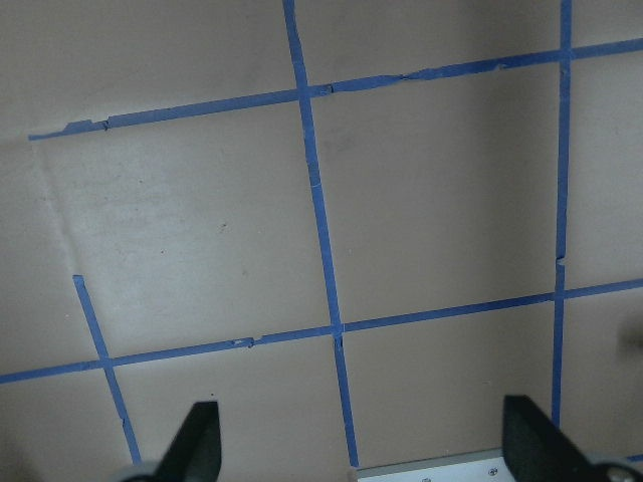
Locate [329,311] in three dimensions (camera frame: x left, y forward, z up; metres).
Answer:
(-0.006, 0.487, -0.074)

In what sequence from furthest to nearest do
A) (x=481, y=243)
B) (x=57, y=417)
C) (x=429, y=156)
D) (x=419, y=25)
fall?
(x=57, y=417)
(x=481, y=243)
(x=429, y=156)
(x=419, y=25)

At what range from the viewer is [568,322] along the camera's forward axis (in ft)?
1.65

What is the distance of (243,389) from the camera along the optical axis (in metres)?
0.51

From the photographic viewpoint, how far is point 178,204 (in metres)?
0.45

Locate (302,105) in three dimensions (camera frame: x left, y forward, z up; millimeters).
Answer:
(19, 422, 122)

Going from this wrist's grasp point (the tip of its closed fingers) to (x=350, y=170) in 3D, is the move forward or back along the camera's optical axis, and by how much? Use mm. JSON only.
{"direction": "forward", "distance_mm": 282}

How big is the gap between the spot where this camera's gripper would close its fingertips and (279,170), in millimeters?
310

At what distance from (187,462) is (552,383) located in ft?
1.70

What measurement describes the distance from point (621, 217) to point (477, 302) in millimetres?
165

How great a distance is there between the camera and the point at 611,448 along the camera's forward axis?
561 millimetres

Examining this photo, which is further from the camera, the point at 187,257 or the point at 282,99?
the point at 187,257

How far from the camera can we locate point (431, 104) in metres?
0.43

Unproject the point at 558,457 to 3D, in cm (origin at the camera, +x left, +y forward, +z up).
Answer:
(-5.6, 11.1, -5.2)

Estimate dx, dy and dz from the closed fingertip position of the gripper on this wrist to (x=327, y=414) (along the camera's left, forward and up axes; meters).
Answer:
(0.008, 0.366, -0.138)

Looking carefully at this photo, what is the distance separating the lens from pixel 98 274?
1.521 feet

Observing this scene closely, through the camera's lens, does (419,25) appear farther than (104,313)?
No

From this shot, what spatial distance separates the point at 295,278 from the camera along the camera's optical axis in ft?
1.56

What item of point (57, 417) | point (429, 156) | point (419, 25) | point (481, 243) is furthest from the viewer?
point (57, 417)

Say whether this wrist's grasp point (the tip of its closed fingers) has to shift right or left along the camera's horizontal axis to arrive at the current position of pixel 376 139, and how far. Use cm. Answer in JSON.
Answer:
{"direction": "right", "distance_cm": 3.7}

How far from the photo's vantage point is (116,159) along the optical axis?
430mm

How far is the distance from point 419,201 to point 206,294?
0.23 meters

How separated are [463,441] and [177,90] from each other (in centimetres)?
48.9

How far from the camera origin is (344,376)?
512 millimetres

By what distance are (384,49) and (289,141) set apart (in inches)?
4.54

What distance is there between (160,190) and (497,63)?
330 millimetres

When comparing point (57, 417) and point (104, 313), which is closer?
point (104, 313)
